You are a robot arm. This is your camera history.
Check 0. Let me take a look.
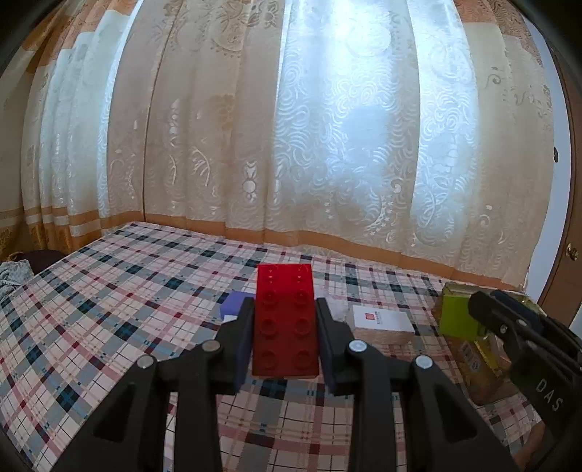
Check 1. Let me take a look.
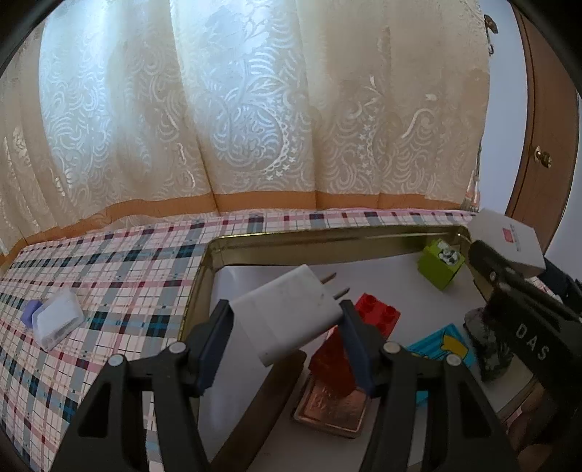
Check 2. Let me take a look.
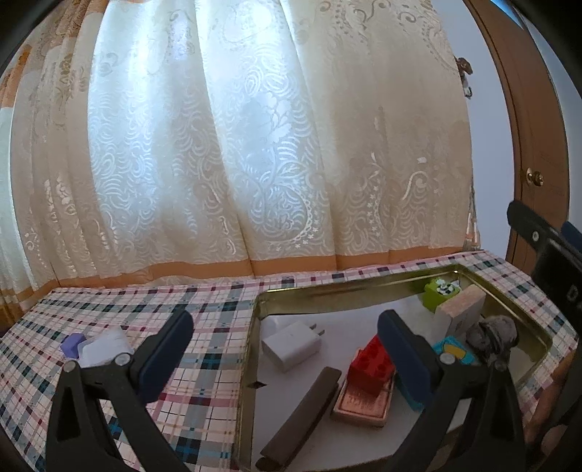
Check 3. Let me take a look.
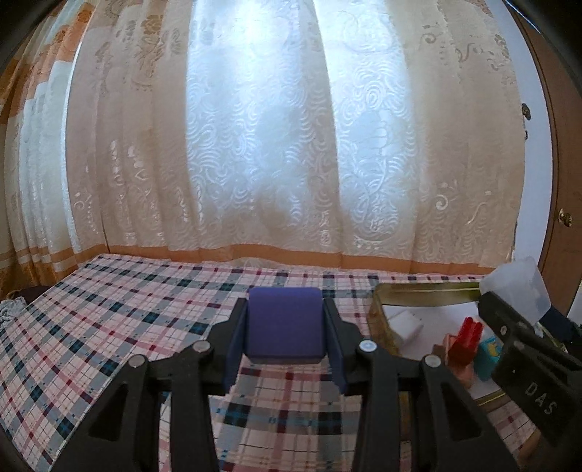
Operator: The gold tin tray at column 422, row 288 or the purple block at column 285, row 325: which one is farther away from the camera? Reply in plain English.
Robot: Of the gold tin tray at column 422, row 288 and the purple block at column 285, row 325, the one with the larger depth is the gold tin tray.
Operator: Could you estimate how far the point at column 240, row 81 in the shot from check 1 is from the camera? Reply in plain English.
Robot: Measured from the camera, the point at column 240, row 81 in the shot from check 1 is 7.8 inches away.
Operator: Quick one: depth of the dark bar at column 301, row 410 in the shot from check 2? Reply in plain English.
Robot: As far as I can tell, the dark bar at column 301, row 410 in the shot from check 2 is 4.8 inches from the camera.
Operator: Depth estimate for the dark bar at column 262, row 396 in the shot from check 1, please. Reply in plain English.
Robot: In camera coordinates, the dark bar at column 262, row 396 in the shot from check 1 has a depth of 4.0 inches.
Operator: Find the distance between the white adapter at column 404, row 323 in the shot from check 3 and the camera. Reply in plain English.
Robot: Relative to the camera, the white adapter at column 404, row 323 in the shot from check 3 sits at a depth of 8.9 inches.
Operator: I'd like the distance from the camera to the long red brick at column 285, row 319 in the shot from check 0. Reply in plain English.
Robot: The estimated depth of the long red brick at column 285, row 319 in the shot from check 0 from the camera is 4.1 inches.
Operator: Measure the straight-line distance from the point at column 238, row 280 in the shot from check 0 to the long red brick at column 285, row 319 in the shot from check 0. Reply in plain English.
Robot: Measured point to point, the point at column 238, row 280 in the shot from check 0 and the long red brick at column 285, row 319 in the shot from check 0 are 8.9 inches apart.
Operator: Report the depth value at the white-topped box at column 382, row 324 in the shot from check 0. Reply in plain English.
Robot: The distance from the camera to the white-topped box at column 382, row 324 in the shot from check 0 comes out to 8.7 inches.
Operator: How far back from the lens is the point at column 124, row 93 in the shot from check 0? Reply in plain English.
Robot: The point at column 124, row 93 in the shot from check 0 sits 12.5 inches from the camera.
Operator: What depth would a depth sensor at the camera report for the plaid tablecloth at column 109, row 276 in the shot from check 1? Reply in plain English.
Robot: The camera depth at the plaid tablecloth at column 109, row 276 in the shot from check 1 is 8.7 inches.
